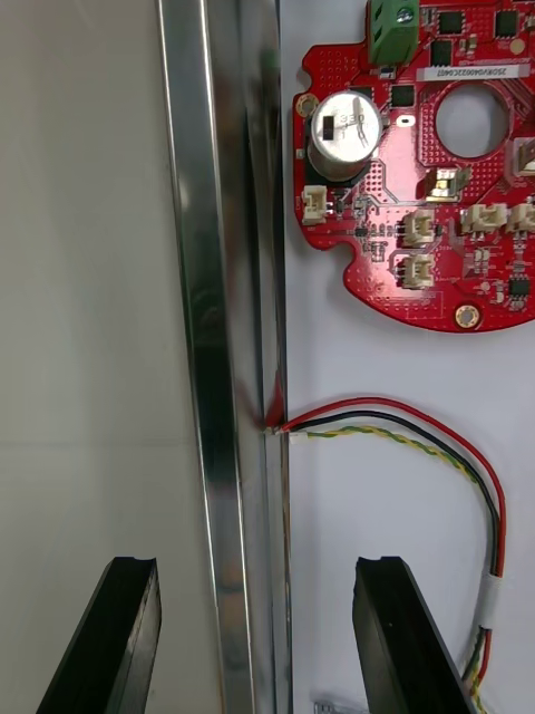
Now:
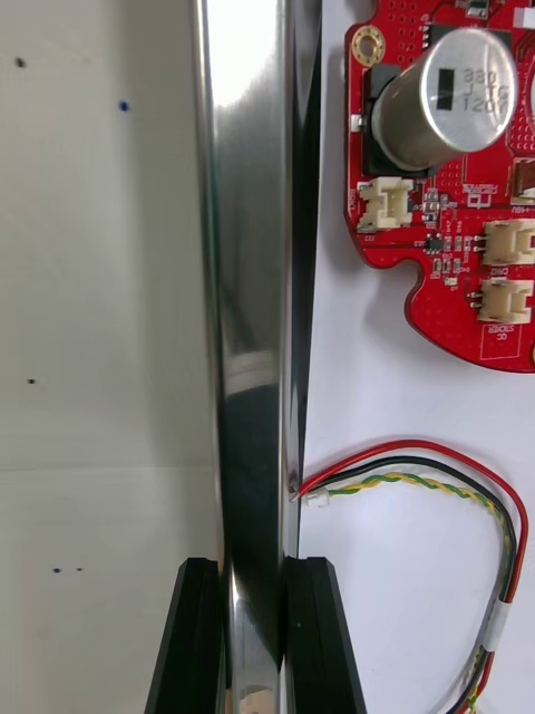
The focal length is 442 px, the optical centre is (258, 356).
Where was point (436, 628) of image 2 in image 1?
out of view
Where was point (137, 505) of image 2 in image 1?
[437, 479]
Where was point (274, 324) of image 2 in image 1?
moved
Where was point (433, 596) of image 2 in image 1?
out of view
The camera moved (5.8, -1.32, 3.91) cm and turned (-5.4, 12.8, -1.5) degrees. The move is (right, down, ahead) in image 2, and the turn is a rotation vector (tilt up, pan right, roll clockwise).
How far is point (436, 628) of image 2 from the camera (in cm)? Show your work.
Match in image 1: out of view, so can't triangulate
Depth ≈ 16.3 cm
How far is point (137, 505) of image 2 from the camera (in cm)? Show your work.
Match in image 1: (437, 479)
Lens distortion: small
Without the rotation = (437, 479) rotated by (5.4, -12.8, 1.5) degrees = (325, 432)
Parallax in x = 325 − 137 = 188 px
Pixels from centre = 325 − 258 = 67 px
Depth = (focal length × move right − pixels from centre × move ahead) / parallax = (442 × 5.8 − 67 × 3.91) / 188 = (2563.6 − 261.97) / 188 = 2301.63 / 188 = 12.2 cm
